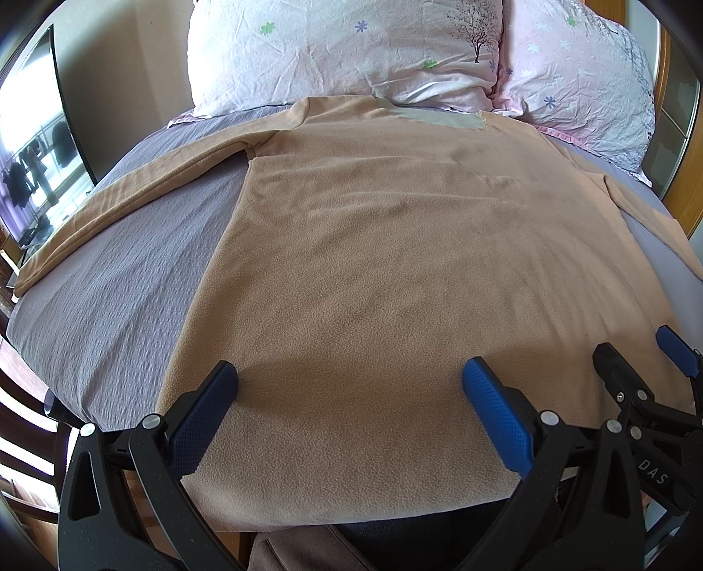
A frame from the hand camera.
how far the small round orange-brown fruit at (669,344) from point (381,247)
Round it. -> Can't see any small round orange-brown fruit
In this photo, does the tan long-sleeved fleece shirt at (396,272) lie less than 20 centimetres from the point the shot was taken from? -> Yes
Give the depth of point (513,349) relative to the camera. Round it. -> 12 centimetres
